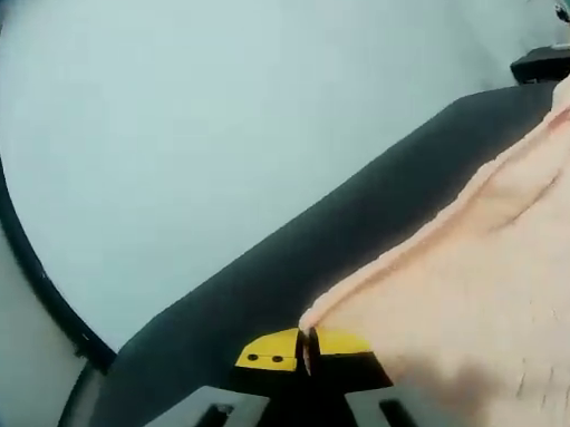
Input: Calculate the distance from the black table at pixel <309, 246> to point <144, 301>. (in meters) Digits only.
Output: 0.349
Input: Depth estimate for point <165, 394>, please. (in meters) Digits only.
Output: 0.178
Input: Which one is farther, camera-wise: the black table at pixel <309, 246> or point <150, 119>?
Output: point <150, 119>
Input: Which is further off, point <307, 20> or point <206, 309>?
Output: point <307, 20>
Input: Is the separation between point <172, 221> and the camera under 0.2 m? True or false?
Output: false
